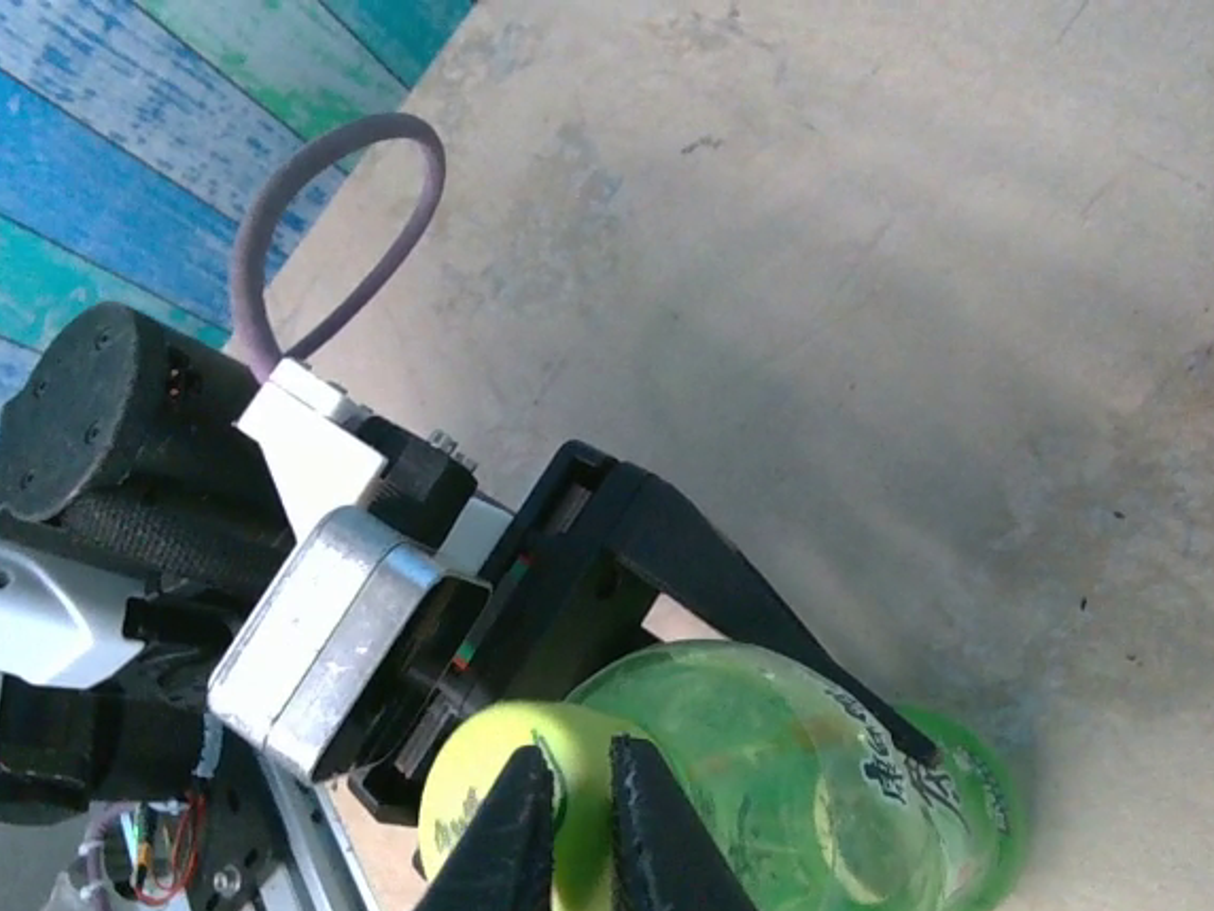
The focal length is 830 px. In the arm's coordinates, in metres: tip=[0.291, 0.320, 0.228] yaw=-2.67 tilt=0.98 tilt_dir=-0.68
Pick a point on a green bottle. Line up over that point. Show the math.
Green bottle: pixel (871, 854)
Spot straight below the gripper: (584, 788)
Gap right in the picture ≈ 0.018 m
Gap up in the picture ≈ -0.008 m
Picture right, in the arm's axes = (cos(yaw), sin(yaw)) = (cos(-2.67), sin(-2.67)) = (-0.891, -0.454)
Picture up, in the arm's axes = (-sin(yaw), cos(yaw)) = (0.454, -0.891)
Move = gap right × picture right + gap up × picture up = 0.018 × (-0.891, -0.454) + (-0.008) × (0.454, -0.891) = (-0.020, -0.001) m
Target = tip + move = (0.291, 0.320) + (-0.020, -0.001) = (0.271, 0.319) m
Length of the move = √((-0.020)² + (-0.001)²) = 0.02002 m
Lined up to begin with (within 0.02 m)? 0.02002 ≥ 0.02, so no
